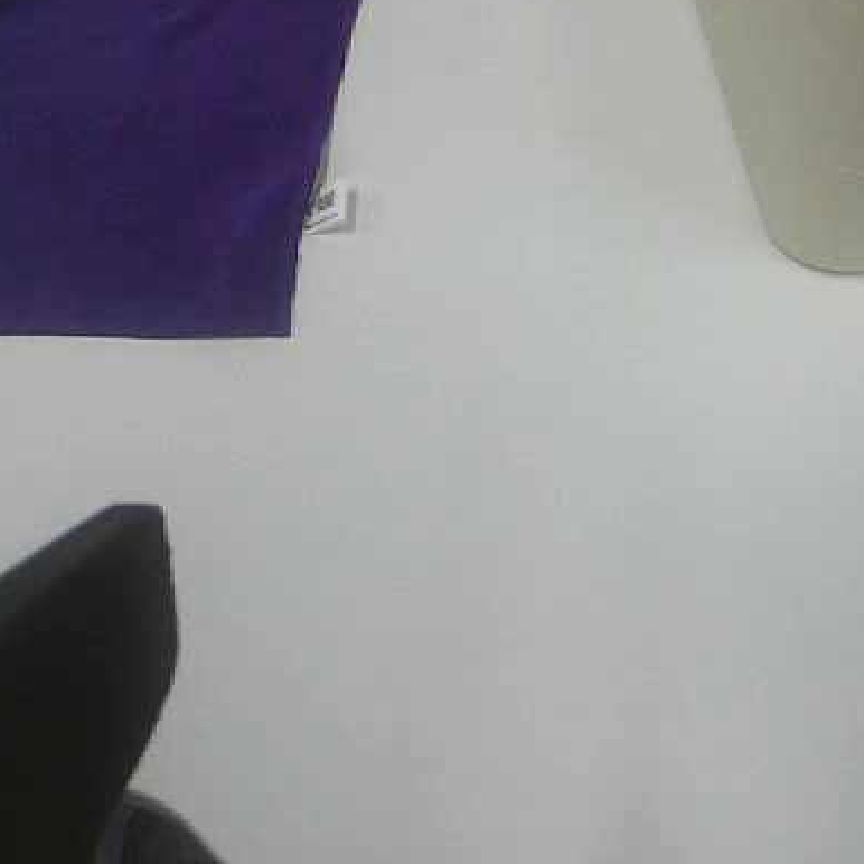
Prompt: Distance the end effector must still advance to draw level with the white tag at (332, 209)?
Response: 357 mm

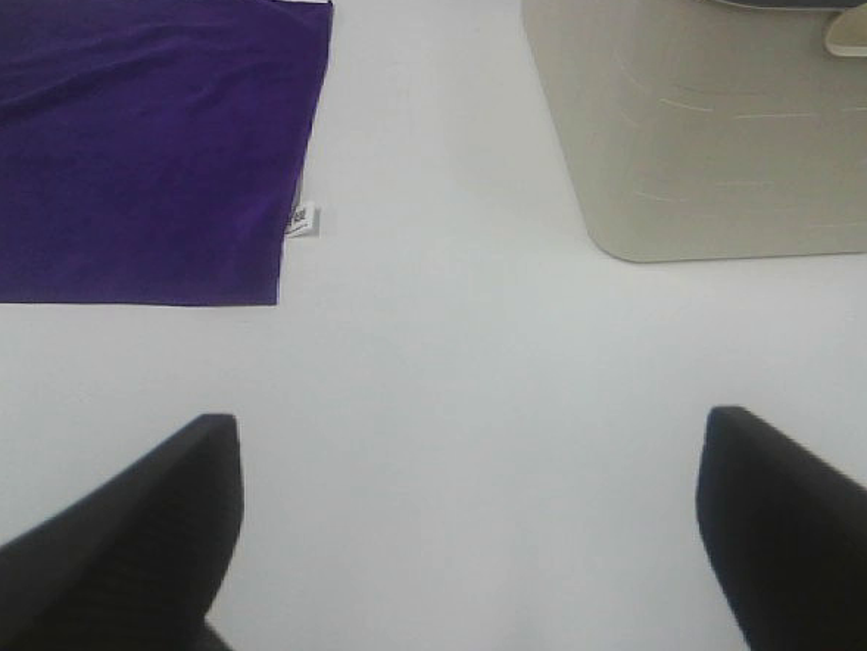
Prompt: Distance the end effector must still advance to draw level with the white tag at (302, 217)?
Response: 360 mm

